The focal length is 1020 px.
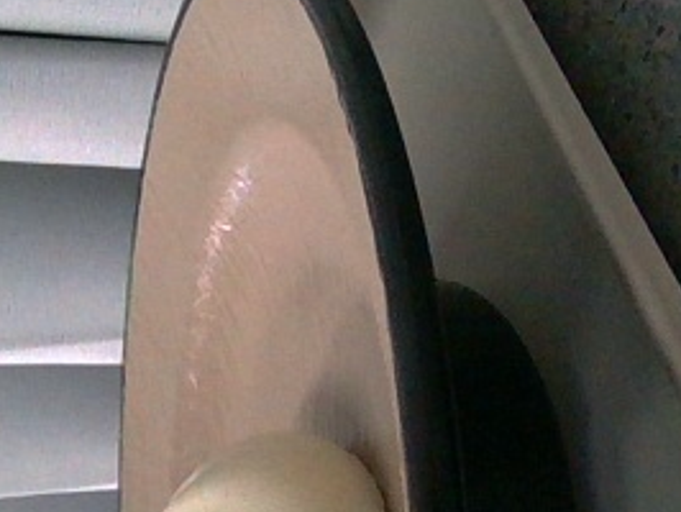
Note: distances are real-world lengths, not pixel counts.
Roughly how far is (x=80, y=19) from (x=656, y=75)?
19.2 centimetres

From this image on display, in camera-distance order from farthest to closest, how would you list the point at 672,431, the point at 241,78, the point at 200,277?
1. the point at 200,277
2. the point at 241,78
3. the point at 672,431

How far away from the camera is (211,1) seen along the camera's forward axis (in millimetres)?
182

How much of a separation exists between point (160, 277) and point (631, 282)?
134 mm

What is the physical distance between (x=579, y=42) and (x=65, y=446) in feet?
1.222

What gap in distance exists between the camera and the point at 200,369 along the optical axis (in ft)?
0.792

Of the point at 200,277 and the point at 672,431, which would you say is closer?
the point at 672,431

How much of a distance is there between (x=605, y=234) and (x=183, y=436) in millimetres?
137

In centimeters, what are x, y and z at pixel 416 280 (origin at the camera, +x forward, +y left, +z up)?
(9.1, -0.7, -0.2)

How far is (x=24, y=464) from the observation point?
47.6cm

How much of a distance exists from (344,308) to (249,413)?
60 mm

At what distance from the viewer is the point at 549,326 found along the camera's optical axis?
167mm

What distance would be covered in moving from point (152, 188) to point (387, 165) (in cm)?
14.6

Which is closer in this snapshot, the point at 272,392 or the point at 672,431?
the point at 672,431

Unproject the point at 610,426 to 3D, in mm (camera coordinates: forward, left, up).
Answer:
(151, -40, -26)

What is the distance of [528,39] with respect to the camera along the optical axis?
0.570ft

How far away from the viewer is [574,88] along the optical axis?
0.177m

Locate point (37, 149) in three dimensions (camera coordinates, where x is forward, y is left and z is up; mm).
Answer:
(329, 97, 34)

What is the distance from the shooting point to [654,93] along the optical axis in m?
0.157

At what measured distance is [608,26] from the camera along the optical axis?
0.170 m

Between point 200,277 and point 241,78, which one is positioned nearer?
point 241,78

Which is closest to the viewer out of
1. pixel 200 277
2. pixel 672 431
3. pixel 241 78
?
pixel 672 431

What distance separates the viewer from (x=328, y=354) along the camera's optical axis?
17.7 centimetres
